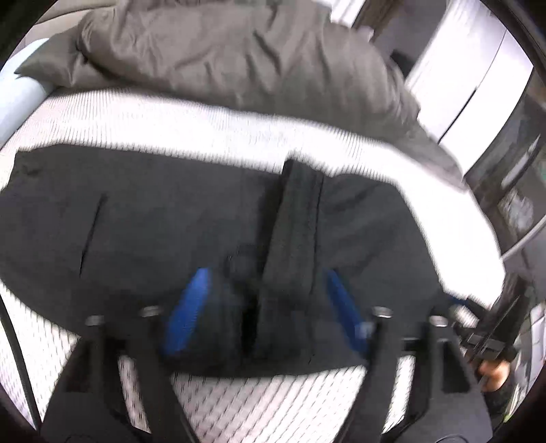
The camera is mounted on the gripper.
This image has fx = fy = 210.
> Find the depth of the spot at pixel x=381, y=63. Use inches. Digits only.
14.3
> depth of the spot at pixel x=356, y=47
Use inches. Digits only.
13.4
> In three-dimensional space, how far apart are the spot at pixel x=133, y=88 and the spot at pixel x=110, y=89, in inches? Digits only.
2.8
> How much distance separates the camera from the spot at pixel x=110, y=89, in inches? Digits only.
12.9
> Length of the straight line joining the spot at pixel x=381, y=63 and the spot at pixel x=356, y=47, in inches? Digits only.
3.1
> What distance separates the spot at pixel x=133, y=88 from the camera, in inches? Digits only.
13.9
